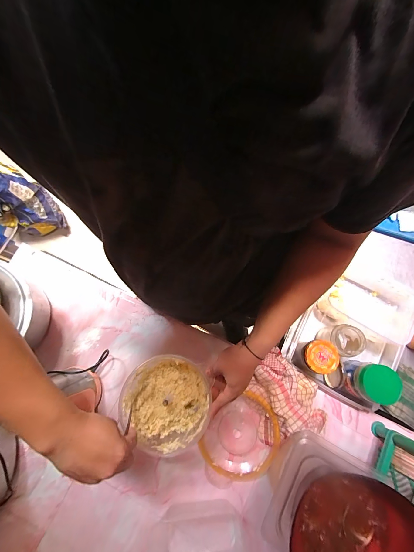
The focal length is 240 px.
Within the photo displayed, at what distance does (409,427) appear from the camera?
531mm

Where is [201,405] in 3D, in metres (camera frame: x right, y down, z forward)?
(-0.012, 0.266, 0.498)

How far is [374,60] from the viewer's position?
0.439 ft

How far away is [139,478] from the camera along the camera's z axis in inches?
20.35

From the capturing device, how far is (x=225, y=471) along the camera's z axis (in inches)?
19.87

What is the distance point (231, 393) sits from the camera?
423 millimetres

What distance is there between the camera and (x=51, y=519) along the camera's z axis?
1.648ft

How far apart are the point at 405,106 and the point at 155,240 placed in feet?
0.722

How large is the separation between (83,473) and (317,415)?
0.451 meters

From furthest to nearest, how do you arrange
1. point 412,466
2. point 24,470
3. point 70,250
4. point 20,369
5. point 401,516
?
point 70,250, point 24,470, point 412,466, point 401,516, point 20,369

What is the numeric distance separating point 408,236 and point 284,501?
28.35 inches

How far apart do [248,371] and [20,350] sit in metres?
0.318

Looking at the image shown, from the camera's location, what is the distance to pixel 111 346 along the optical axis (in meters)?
0.587

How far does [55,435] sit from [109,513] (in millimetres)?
359

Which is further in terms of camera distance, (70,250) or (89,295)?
(70,250)

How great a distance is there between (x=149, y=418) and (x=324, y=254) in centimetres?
44.3

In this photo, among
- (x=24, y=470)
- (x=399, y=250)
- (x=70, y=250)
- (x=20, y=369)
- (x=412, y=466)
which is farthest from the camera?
(x=70, y=250)

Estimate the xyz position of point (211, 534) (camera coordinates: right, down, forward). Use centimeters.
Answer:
(0.9, 51.9, 48.3)

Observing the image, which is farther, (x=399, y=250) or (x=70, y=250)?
(x=70, y=250)

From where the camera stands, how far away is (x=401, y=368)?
1.885 feet

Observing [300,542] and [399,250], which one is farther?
[399,250]

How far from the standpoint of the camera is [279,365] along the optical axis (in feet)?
1.721

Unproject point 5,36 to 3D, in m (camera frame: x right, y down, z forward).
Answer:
(-0.110, -0.131, 0.137)
